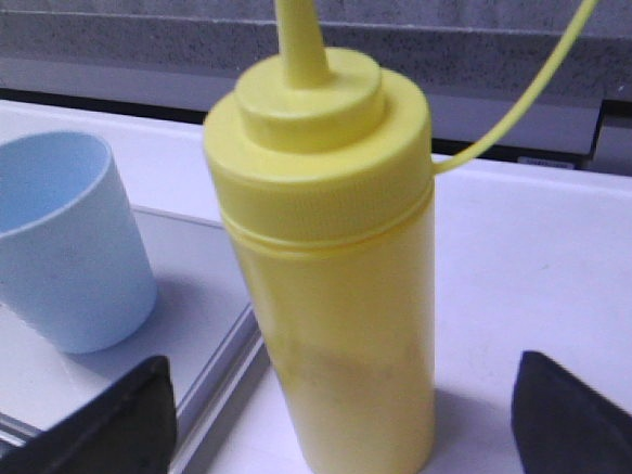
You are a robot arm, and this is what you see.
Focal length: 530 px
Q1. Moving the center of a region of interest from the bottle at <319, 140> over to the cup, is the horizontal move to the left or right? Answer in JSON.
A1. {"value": "left"}

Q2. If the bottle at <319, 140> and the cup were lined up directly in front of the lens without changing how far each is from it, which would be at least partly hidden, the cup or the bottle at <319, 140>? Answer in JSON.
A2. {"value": "the cup"}

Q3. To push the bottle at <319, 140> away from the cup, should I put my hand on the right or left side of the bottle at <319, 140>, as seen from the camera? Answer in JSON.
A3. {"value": "left"}

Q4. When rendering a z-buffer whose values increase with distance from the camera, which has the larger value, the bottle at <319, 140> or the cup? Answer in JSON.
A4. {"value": "the cup"}

